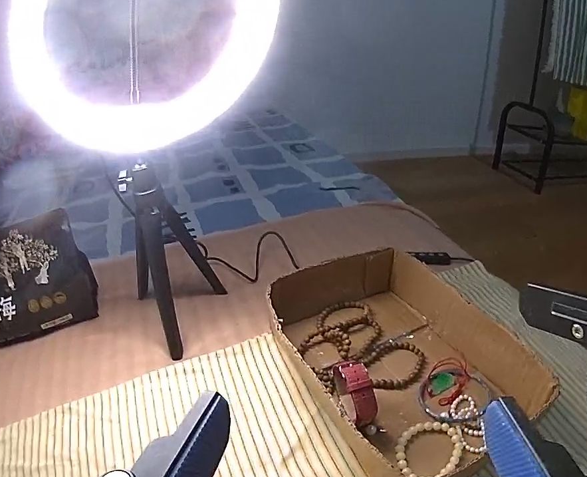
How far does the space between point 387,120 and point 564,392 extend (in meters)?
1.736

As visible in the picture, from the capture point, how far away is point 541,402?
0.955ft

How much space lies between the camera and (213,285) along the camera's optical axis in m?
0.517

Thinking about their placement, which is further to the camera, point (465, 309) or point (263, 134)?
point (263, 134)

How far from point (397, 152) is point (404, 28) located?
0.635 metres

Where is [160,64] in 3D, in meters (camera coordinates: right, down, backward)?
(-0.124, -0.160, -0.338)

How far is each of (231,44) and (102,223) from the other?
1.803 ft

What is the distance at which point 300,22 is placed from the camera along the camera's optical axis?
1.561m

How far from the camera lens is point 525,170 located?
1884mm

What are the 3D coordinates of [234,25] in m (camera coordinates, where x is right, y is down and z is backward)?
(-0.055, -0.183, -0.318)

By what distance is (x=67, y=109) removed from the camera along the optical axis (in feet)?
1.120

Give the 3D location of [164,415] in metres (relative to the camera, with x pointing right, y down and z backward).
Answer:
(-0.127, 0.162, -0.350)

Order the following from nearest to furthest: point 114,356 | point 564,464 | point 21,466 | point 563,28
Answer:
point 564,464 → point 21,466 → point 114,356 → point 563,28

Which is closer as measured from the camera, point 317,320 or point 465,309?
point 465,309

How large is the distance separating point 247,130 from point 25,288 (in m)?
0.981

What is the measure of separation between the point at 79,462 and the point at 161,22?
1.297ft

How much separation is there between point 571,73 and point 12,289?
2197 mm

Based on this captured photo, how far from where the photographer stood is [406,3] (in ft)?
5.328

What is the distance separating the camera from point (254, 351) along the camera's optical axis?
0.423 m

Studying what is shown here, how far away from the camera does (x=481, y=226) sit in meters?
1.379

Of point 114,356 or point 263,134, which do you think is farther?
point 263,134

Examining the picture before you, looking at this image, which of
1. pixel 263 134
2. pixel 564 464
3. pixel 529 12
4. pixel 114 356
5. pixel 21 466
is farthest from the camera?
pixel 529 12

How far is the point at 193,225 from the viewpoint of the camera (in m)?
0.722
